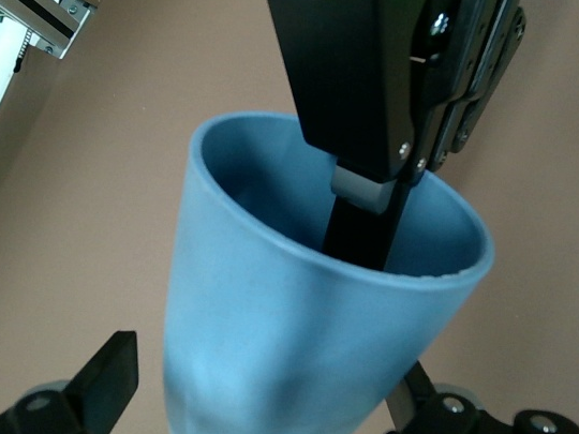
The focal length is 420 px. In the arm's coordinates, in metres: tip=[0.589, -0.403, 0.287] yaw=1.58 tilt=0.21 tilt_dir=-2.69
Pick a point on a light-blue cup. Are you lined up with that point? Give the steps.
Light-blue cup: pixel (290, 339)
Going straight down, the gripper lands at: (261, 340)
Offset right in the picture ≈ 0.016 m
Offset up in the picture ≈ 0.015 m
Picture right, in the arm's axes = (cos(yaw), sin(yaw)) = (cos(1.58), sin(1.58)) = (-0.009, 1.000)
Picture up, in the arm's axes = (-sin(yaw), cos(yaw)) = (-1.000, -0.009)
Move = offset right × picture right + offset up × picture up = 0.016 × (-0.009, 1.000) + 0.015 × (-1.000, -0.009) = (-0.015, 0.016) m
Goal = tip + move = (0.589, -0.403) + (-0.015, 0.016) = (0.574, -0.387) m
Distance to move = √((-0.015)² + 0.016²) = 0.022 m
Lined up (within 0.02 m)? 0.022 ≥ 0.02, so no
